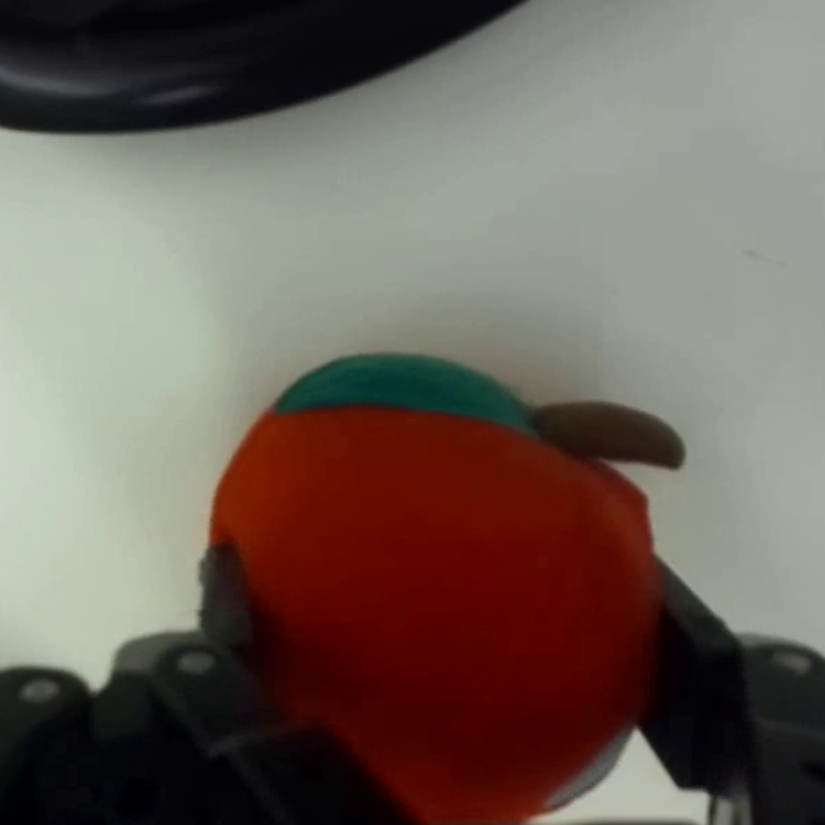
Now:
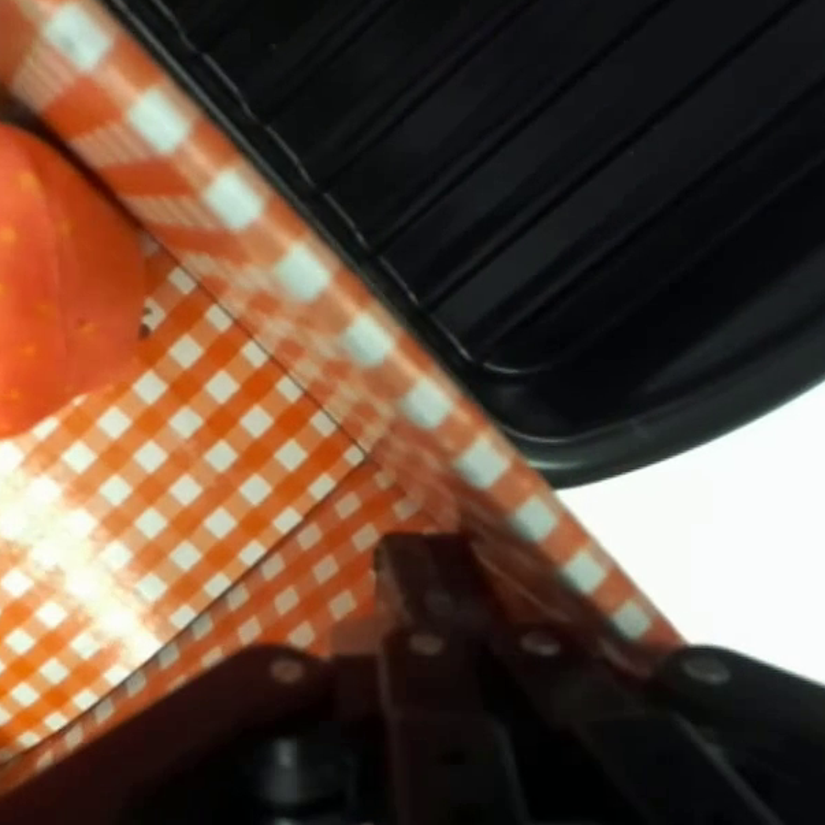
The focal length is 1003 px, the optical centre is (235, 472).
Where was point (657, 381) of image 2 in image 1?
[152, 16]
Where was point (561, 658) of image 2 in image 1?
on the gripper
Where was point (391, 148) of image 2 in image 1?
out of view
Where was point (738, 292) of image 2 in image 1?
out of view
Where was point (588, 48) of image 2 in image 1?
out of view
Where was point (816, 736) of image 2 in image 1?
on the gripper
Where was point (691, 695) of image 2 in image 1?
on the gripper
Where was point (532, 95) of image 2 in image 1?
out of view
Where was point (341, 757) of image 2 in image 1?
on the gripper
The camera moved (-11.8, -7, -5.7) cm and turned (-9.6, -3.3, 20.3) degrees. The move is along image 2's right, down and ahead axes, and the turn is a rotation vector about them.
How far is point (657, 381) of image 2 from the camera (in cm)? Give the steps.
In image 1: (152, 16)
Lens distortion: small
Without the rotation = (152, 16) rotated by (9.6, 3.3, -20.3) degrees = (7, -143)
Disparity in x = 7 − 657 = -650 px
Pixels from centre = 7 − 235 = -228 px
Depth = (focal length × move right − pixels from centre × move ahead) / disparity = (1003 × (-11.8) − (-228) × (-5.7)) / (-650) = (-11835.4 − 1299.6) / (-650) = -13135 / (-650) = 20.2 cm
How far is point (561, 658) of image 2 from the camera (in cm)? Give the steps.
In image 1: it moves with the camera, so can't triangulate
Estimated depth ≈ 12.4 cm
